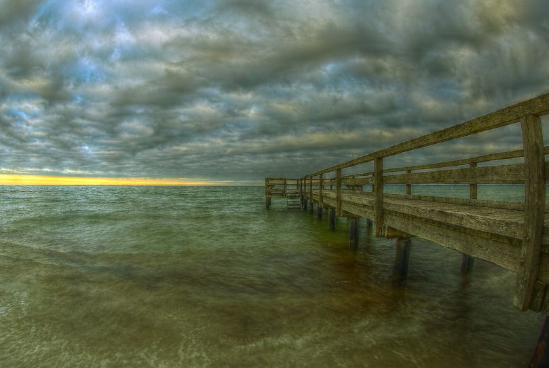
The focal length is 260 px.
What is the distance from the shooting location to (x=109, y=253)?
9702 millimetres

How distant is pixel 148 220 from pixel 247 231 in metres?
9.97

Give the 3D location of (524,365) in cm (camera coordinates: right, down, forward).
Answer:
(318, 231, 295)

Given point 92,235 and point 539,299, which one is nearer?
point 539,299

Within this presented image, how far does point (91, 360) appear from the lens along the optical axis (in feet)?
11.6

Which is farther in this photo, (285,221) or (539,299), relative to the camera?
(285,221)

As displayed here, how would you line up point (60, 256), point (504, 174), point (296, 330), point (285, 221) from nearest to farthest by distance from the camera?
point (504, 174)
point (296, 330)
point (60, 256)
point (285, 221)

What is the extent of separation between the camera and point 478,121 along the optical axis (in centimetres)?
250

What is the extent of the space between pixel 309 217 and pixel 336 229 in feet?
18.9

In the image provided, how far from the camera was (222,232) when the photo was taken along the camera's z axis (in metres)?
14.3

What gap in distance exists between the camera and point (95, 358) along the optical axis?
3555 millimetres

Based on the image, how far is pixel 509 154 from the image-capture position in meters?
5.05

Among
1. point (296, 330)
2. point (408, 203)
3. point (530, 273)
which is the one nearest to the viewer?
point (530, 273)

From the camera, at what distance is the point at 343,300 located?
16.5 ft

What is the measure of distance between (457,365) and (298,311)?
2.47 m

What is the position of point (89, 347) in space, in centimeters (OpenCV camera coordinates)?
(-258, 232, 383)

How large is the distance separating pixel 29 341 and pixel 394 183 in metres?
6.60

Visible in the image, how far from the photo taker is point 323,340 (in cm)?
368

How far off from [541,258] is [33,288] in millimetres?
9028

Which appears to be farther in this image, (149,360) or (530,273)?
(149,360)

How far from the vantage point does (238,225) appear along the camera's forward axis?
17213 millimetres

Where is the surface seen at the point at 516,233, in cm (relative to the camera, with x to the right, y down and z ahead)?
(221, 45, 214)

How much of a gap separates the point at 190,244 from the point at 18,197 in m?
68.6
